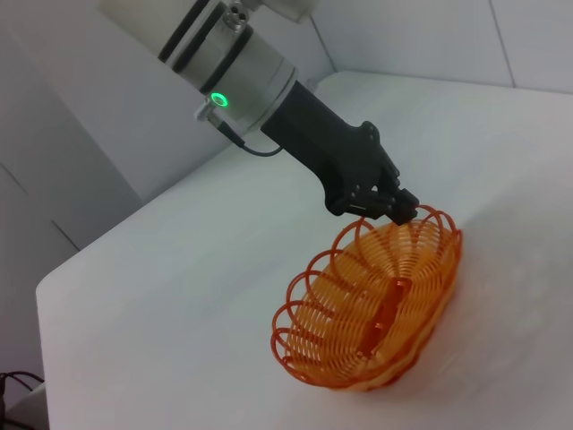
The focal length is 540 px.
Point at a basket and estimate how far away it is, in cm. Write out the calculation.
Pixel: (376, 309)
Opposite edges: (317, 386), (409, 222)
Size in the image = sqrt((409 - 317)^2 + (386 - 222)^2) = 188 px
Real size ≈ 15.2 cm
Depth = focal length * real size / size in the image = 540 * 15.2 / 188 = 43.7 cm
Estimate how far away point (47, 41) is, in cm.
75.6
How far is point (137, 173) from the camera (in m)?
0.867
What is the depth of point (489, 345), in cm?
36.4
